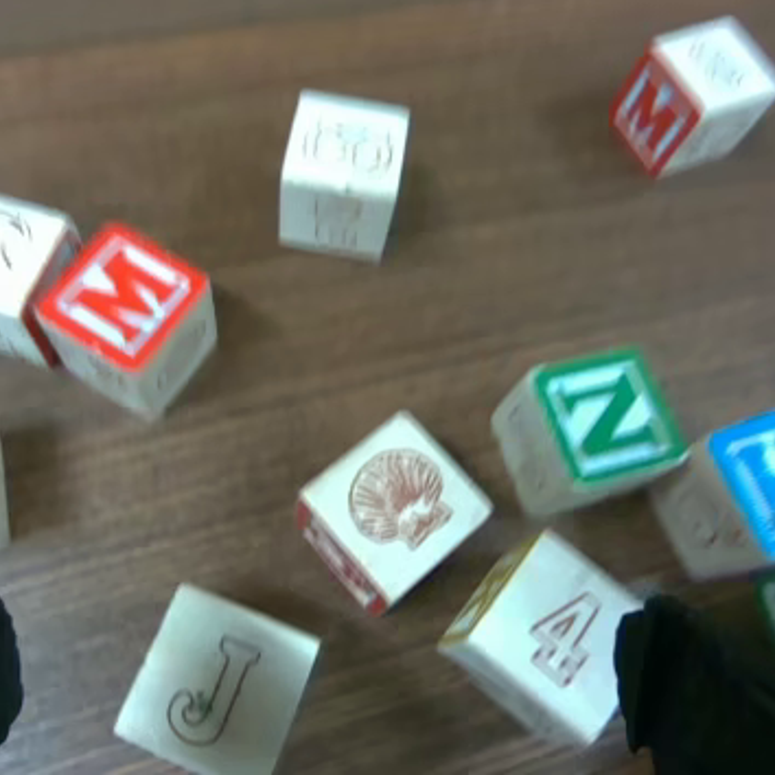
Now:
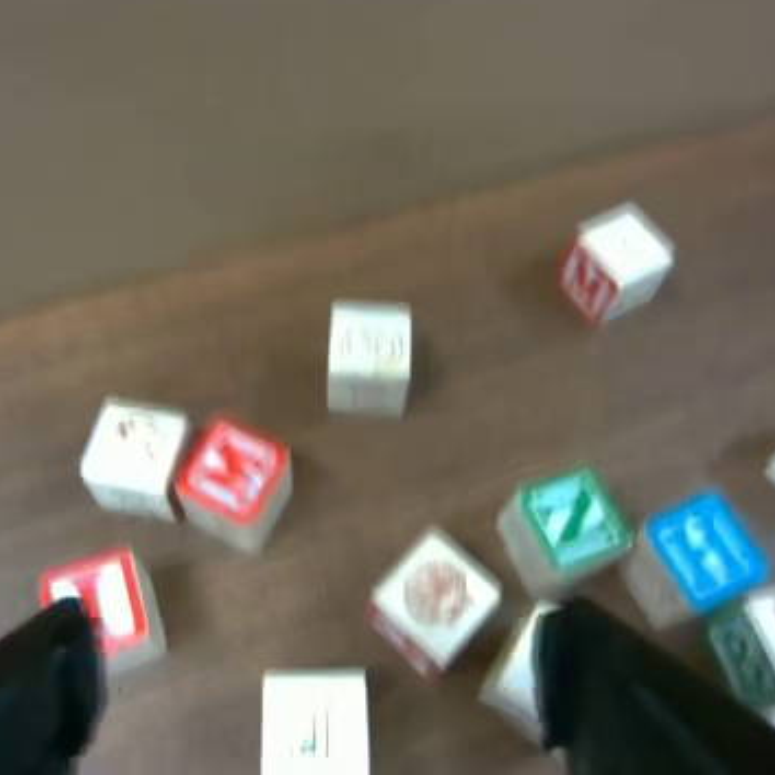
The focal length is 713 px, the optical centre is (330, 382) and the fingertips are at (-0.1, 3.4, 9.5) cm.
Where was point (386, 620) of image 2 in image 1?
[322, 528]
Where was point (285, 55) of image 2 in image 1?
out of view
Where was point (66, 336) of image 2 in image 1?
out of view
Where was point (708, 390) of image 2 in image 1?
out of view
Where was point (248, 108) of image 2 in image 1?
out of view
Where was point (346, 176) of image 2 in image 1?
out of view
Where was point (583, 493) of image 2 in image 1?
[625, 384]
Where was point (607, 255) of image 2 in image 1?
[691, 73]
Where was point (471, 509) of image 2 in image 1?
[461, 393]
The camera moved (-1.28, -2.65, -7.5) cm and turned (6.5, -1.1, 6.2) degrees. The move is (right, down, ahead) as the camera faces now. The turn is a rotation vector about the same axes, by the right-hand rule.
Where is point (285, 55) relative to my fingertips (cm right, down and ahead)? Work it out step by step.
Match in image 1: out of view, so can't triangulate
Depth: about 25.8 cm
Right of the camera = (x - centre x) * depth / focal length = (285 - 330) * 25.8 / 713 = -1.6 cm
Down from the camera = (y - centre y) * depth / focal length = (55 - 382) * 25.8 / 713 = -11.8 cm
From the fingertips = (right, down, depth) - fingertips = (-1.6, -11.8, 25.8) - (-0.1, 3.4, 9.5) = (-1.5, -15.2, 16.3) cm
Between the fingers? no
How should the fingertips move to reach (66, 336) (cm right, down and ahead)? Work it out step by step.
Match in image 1: out of view, so can't triangulate
Depth: about 30.3 cm
Right of the camera = (x - centre x) * depth / focal length = (66 - 330) * 30.3 / 713 = -11.2 cm
Down from the camera = (y - centre y) * depth / focal length = (336 - 382) * 30.3 / 713 = -2.0 cm
From the fingertips = (right, down, depth) - fingertips = (-11.2, -2.0, 30.3) - (-0.1, 3.4, 9.5) = (-11.1, -5.4, 20.8) cm
Between the fingers? no
